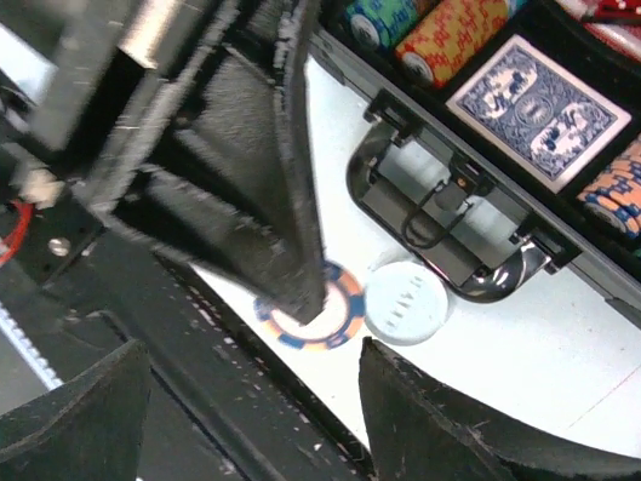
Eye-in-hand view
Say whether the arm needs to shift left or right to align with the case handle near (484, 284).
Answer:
Right
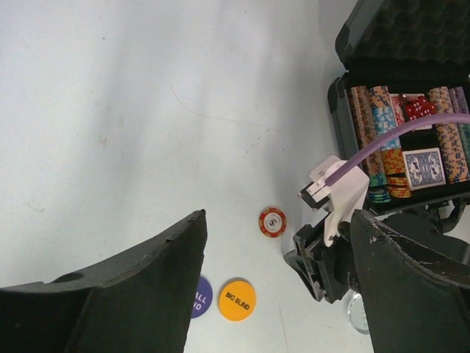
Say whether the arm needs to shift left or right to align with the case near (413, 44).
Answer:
Right
